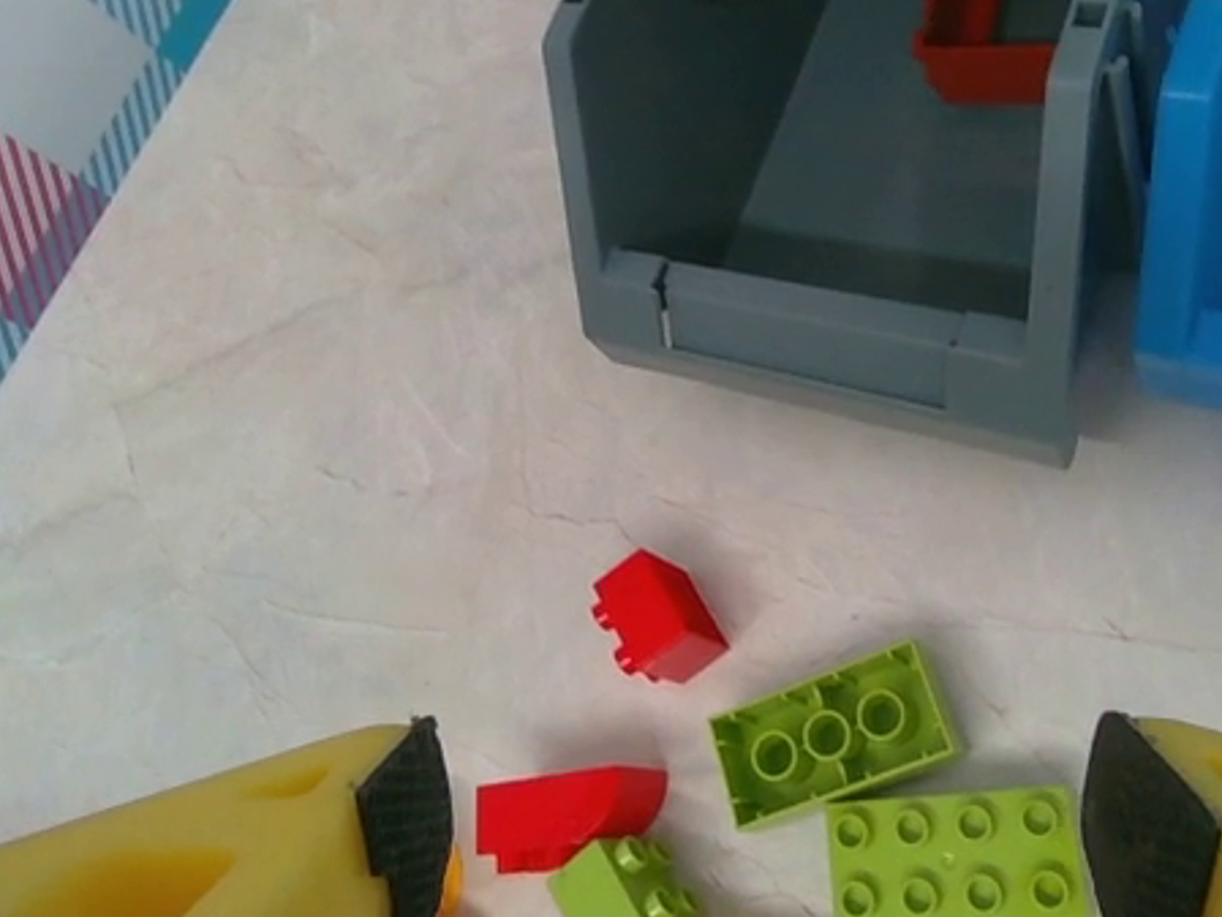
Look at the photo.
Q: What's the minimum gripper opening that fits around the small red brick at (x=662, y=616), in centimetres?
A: I'd say 2.9 cm.
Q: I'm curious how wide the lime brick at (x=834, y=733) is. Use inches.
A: About 1.2 in, judging by the image.
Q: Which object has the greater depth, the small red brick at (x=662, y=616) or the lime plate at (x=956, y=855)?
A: The small red brick, I'd say.
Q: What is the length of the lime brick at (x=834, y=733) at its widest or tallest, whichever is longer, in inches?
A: Best guess, 2.5 in.
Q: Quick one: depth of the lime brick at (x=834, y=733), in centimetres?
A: 29.4 cm.
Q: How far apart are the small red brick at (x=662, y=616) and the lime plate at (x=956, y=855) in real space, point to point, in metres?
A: Roughly 0.102 m.
